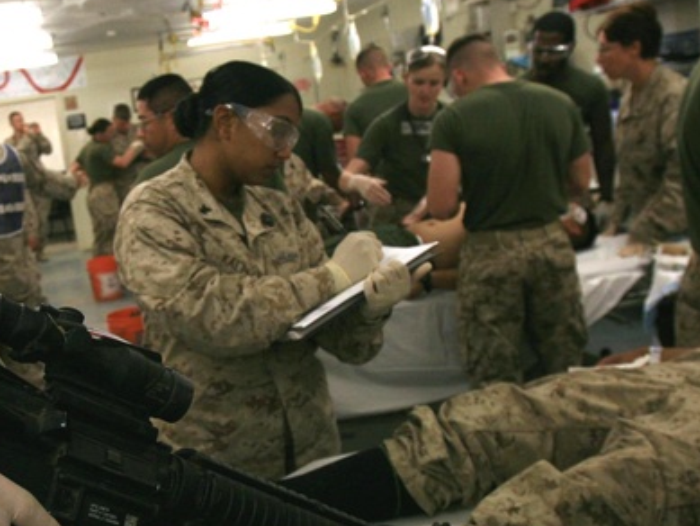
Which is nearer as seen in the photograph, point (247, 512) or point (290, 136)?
point (247, 512)

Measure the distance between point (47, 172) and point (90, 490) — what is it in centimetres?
797

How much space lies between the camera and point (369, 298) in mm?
2440

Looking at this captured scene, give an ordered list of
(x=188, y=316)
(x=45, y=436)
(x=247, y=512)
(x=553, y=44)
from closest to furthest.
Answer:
(x=45, y=436) → (x=247, y=512) → (x=188, y=316) → (x=553, y=44)

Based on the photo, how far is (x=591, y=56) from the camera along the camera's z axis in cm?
925

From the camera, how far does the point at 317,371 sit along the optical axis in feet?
8.51

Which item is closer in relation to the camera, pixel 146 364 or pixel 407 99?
pixel 146 364

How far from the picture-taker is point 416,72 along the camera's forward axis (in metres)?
5.54

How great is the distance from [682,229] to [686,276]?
224cm

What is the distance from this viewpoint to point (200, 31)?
1102cm

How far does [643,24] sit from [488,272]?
2.24 m

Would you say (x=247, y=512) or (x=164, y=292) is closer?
(x=247, y=512)

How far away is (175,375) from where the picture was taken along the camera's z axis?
1.02 meters

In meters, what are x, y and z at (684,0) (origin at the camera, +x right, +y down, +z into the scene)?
(2.78, -2.25, 7.79)

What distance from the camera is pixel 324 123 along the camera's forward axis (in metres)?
5.67

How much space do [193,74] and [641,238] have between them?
12.9 metres

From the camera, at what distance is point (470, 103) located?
386 centimetres

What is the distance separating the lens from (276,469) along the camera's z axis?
96.8 inches

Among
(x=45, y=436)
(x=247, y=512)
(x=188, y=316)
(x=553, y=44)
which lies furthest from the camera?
(x=553, y=44)

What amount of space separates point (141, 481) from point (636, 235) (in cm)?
497

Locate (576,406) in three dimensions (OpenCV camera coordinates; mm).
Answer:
(640, 432, 2492)

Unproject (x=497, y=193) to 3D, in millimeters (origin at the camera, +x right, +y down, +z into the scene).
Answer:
(629, -305, 3835)

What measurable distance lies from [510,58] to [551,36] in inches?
191
